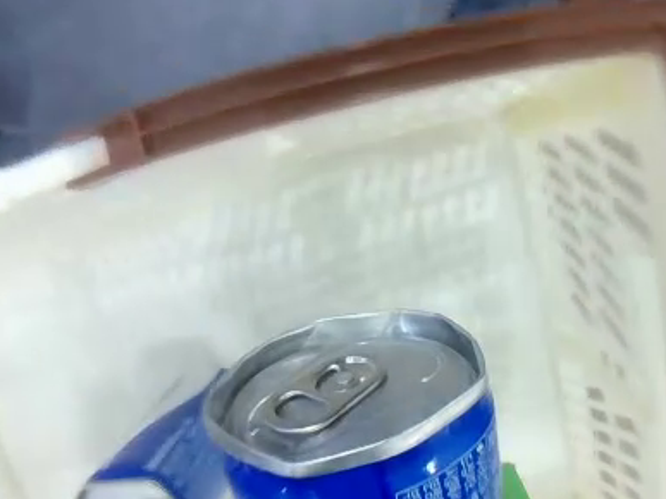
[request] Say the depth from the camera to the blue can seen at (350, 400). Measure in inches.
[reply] Approx. 4.0 inches.
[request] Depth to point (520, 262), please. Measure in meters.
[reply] Approx. 0.328 meters.
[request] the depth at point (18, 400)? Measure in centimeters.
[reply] Approx. 35.7 centimeters.
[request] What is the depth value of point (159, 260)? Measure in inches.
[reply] Approx. 13.4 inches.
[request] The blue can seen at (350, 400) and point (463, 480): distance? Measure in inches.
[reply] Approx. 0.9 inches.
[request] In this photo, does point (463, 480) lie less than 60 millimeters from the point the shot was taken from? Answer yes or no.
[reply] No.
